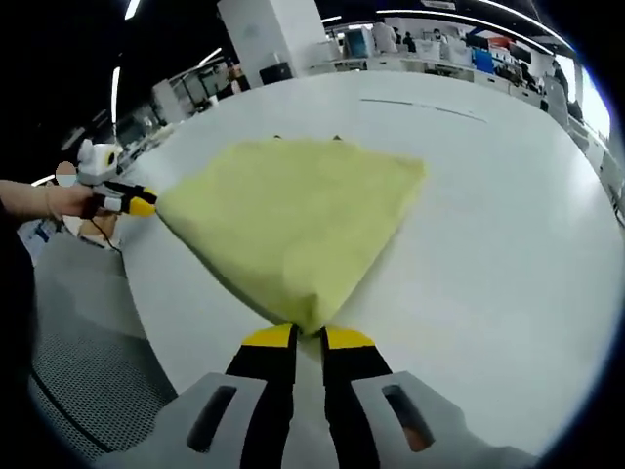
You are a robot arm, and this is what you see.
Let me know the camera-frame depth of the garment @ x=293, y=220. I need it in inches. 6.7 in, roughly.
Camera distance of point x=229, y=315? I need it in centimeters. Close to 14.3 cm.
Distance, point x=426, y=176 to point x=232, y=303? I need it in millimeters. Close to 218 mm.
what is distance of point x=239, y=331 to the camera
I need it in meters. Depth: 0.132 m.
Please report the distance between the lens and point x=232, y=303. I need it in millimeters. Around 149 mm.
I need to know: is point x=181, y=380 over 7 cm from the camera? Yes.
